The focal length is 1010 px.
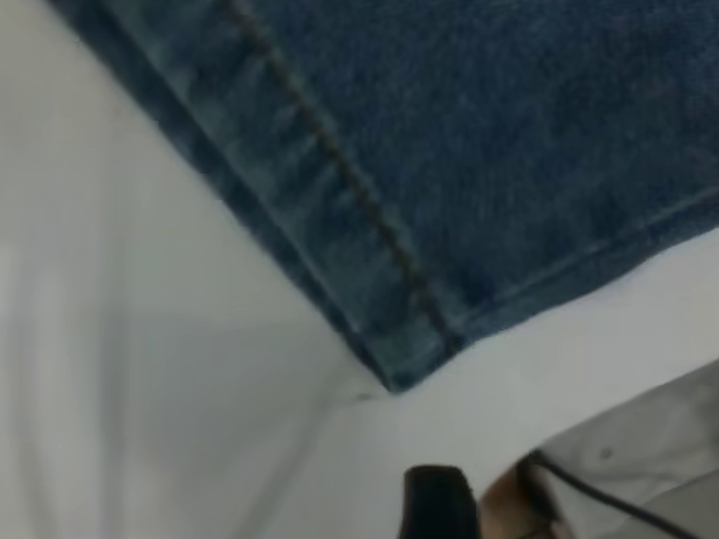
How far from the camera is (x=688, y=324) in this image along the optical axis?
24.5cm

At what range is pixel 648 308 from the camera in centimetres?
24.3

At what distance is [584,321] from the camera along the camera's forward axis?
0.241 meters

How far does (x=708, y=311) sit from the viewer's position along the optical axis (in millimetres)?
245
